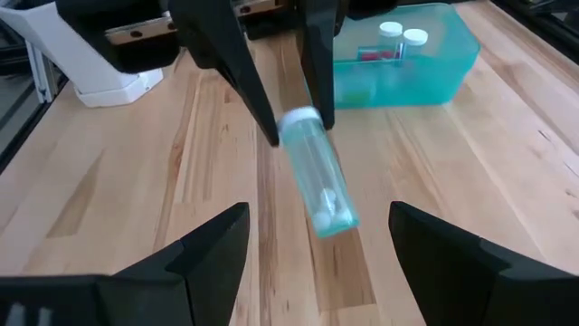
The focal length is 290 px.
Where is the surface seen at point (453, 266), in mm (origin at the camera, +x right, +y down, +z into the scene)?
(38, 25, 69)

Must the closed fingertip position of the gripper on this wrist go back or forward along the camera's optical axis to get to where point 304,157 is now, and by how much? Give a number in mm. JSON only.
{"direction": "forward", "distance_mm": 35}

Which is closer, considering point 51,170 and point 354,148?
point 354,148

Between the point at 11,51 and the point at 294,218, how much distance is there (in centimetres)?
59.0

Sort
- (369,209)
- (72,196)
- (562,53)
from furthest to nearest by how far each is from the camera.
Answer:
1. (562,53)
2. (72,196)
3. (369,209)

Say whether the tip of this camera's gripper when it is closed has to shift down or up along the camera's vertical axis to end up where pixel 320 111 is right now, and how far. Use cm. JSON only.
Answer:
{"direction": "up", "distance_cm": 4.5}

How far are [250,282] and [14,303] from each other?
0.210 meters

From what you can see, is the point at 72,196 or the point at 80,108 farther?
the point at 80,108

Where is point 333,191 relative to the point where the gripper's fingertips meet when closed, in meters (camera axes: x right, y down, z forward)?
(0.007, -0.005, 0.026)

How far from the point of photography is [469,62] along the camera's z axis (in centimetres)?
29.5

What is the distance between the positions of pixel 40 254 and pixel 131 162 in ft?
0.382

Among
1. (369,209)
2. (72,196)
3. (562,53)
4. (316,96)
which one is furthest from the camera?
(562,53)

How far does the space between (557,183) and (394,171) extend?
0.138 meters

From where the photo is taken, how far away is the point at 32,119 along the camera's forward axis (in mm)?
406

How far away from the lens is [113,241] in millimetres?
267

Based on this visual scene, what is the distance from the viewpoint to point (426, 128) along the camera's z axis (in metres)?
0.314

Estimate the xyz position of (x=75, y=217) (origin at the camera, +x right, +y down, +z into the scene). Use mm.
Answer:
(-219, 54, 288)

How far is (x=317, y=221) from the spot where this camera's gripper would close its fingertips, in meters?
0.024

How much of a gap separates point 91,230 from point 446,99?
395 mm

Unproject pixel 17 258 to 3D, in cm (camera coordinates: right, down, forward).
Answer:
(-25.5, 8.7, 26.5)

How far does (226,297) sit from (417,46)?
0.337 meters

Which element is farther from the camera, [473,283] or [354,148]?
[354,148]

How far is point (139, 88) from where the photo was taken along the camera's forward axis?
401mm

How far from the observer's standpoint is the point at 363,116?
0.337 meters

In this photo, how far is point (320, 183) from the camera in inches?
5.40

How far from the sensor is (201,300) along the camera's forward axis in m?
0.065

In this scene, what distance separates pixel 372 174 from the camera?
28.4 cm
